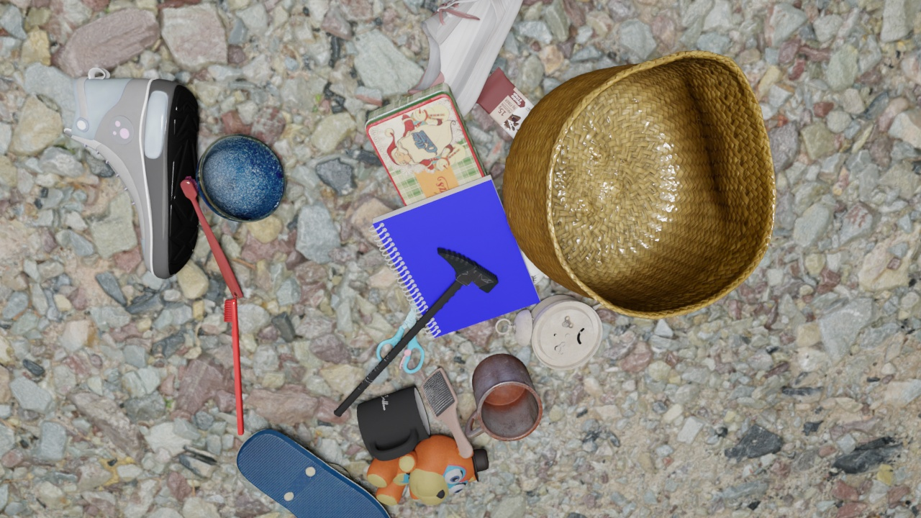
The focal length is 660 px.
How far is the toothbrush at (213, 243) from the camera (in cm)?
87.6
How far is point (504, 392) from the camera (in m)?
0.899
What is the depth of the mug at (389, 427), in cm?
94.1
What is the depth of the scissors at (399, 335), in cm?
96.0
